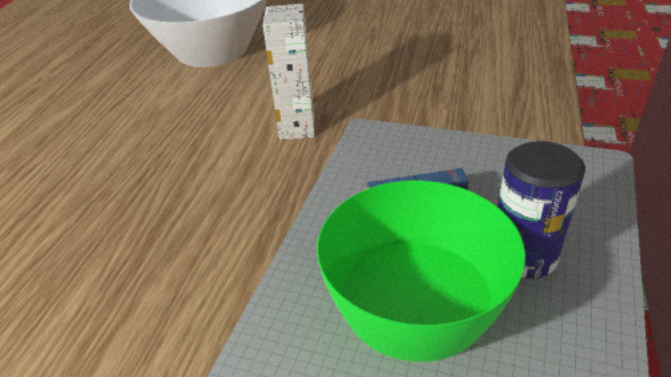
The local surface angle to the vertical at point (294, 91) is 0 deg.
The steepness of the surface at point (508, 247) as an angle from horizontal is 78 deg.
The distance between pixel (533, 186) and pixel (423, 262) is 5.5 in.
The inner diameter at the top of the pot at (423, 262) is 6.9 in.
